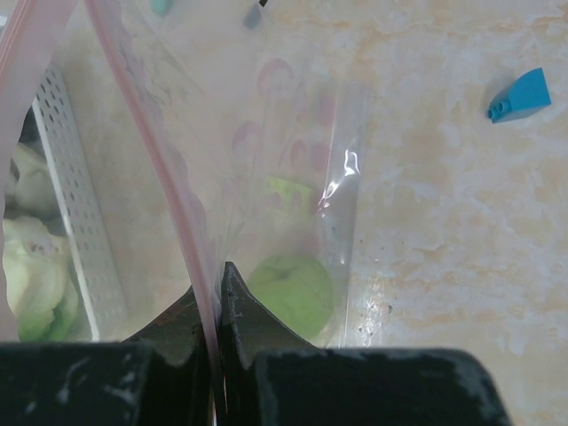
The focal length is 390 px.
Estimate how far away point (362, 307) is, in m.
0.340
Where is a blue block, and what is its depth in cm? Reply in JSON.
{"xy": [524, 98], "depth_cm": 30.7}
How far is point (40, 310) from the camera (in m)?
0.284
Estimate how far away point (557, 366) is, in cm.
31.4
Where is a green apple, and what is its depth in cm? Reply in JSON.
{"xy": [288, 280], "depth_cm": 34.8}
